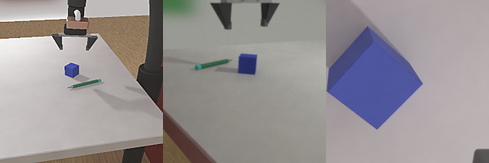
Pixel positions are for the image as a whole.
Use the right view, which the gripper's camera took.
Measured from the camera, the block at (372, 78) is 15.7 cm away.
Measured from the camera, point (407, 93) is 16.4 cm away.
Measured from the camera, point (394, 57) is 16.2 cm away.
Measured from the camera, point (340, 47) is 18.3 cm away.
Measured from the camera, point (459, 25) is 19.3 cm away.
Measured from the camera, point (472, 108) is 21.7 cm away.
